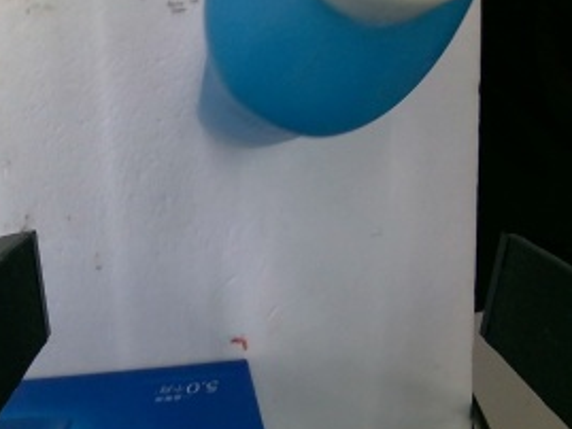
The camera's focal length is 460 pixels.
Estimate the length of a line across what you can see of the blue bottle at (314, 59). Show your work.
Real span ≈ 4.4 cm
Endpoints: (214, 55), (433, 64)
Apparent span = sqrt((433 - 214)^2 + (64 - 55)^2) = 219 px
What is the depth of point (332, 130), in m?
0.098
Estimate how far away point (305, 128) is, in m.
0.098
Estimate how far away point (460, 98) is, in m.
0.255
